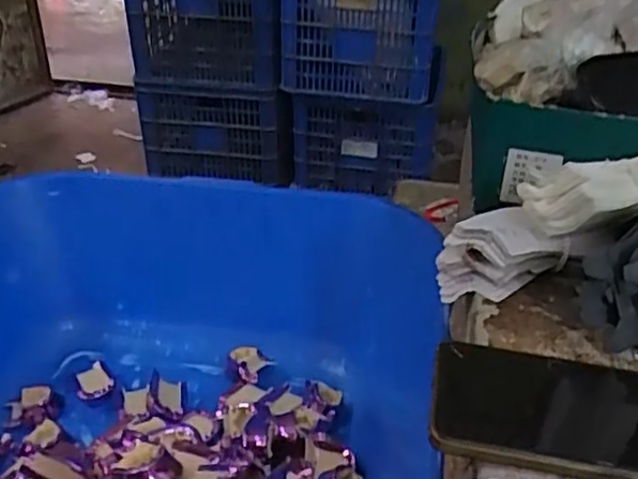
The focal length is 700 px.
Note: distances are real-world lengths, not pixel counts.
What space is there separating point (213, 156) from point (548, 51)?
1.70 m

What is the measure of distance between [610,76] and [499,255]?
174mm

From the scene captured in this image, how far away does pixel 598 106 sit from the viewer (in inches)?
20.40

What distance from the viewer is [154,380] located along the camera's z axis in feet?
2.35

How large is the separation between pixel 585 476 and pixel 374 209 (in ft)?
1.44

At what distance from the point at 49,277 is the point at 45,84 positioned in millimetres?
1865

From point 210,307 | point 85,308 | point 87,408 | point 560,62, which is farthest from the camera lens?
point 210,307

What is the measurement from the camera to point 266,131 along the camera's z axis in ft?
6.92

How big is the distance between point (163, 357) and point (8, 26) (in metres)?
1.87

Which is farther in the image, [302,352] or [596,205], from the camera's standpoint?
[302,352]

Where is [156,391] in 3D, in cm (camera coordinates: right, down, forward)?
(-16.1, 15.1, 70.2)

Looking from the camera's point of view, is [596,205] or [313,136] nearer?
[596,205]

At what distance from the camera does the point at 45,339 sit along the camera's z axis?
0.76 metres

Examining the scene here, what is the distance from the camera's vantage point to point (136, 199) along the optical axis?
2.657 ft

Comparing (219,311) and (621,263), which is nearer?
(621,263)

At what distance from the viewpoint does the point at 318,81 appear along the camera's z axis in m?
2.12

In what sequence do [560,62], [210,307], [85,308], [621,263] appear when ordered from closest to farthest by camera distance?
1. [621,263]
2. [560,62]
3. [85,308]
4. [210,307]

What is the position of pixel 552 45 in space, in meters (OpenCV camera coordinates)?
(0.184, -0.153, 0.541)

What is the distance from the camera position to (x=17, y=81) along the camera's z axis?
2321mm

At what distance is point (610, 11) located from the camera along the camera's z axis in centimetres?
54.9

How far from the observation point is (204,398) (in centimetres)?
72.2

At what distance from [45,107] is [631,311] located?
93.51 inches

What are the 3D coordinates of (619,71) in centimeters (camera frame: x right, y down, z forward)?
(22.7, -12.7, 51.7)
